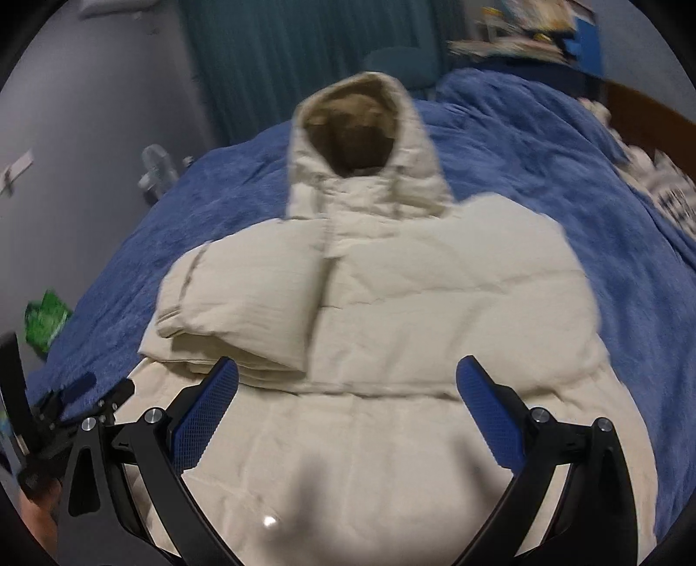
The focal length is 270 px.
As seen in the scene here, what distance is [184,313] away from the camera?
0.649 ft

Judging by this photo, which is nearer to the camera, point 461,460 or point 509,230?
point 461,460

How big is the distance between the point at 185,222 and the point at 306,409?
0.49 meters

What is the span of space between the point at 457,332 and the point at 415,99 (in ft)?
2.74

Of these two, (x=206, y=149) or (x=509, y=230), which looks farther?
(x=206, y=149)

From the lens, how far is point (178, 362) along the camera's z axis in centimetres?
25.2

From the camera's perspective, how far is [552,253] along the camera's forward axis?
22.2cm

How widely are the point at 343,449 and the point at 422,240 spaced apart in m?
0.21

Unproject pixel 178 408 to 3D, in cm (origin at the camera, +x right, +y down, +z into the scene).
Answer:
(-5.6, 4.0, 6.8)

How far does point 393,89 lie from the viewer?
1.168 feet

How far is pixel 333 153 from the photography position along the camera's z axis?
0.45m

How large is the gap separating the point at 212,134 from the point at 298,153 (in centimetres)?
222.0

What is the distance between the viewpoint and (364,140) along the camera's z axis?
435mm

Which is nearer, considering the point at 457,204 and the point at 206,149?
the point at 457,204

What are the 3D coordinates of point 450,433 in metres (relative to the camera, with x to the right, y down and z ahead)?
(0.072, 0.104, 0.159)

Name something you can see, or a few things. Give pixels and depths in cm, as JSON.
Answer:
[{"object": "folded sleeve", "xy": [243, 313], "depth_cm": 19.1}, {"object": "jacket", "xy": [413, 326], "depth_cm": 20.9}, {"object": "blue blanket", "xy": [544, 153], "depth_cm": 41.9}]

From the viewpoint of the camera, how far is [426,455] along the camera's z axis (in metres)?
0.15

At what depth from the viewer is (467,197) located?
38.0 cm
